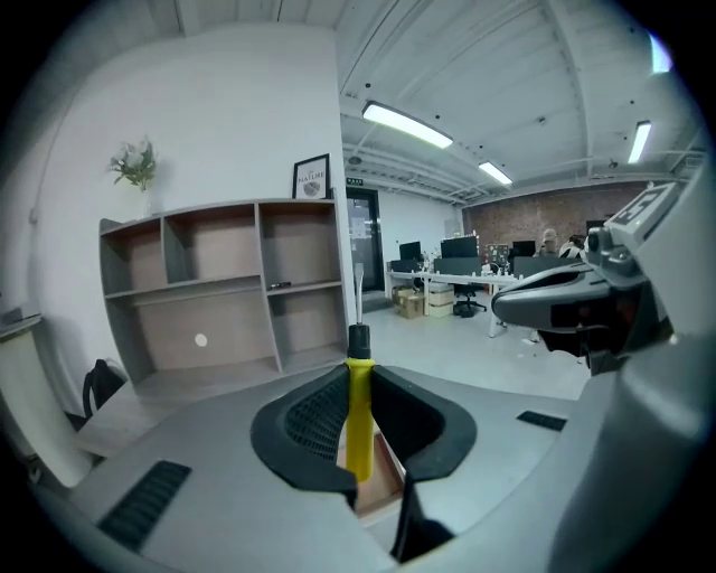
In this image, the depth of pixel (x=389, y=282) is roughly 13.0 feet.
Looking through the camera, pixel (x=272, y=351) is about 2.0 feet away.
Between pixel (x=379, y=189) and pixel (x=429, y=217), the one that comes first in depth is pixel (x=379, y=189).
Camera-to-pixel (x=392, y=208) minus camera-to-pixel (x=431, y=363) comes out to 7.3 feet.
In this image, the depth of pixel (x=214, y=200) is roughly 1.6 feet.
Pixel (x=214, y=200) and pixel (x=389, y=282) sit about 12.3 feet from each other.
